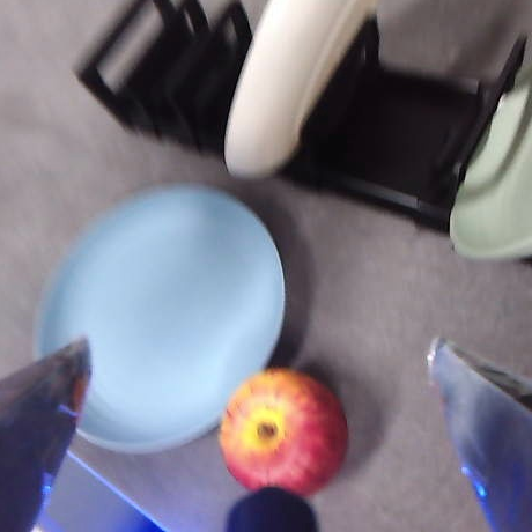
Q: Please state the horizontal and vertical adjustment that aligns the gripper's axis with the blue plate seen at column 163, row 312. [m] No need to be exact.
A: 0.08 m to the left and 0.12 m down
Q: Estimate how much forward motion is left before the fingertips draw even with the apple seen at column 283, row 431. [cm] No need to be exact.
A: 12 cm
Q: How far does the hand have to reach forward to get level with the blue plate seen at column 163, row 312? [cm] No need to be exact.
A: 24 cm
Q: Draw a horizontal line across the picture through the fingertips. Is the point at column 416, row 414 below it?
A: yes
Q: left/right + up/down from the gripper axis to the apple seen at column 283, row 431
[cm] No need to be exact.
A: 1 cm to the right and 13 cm down
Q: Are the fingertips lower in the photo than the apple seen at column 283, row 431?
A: no
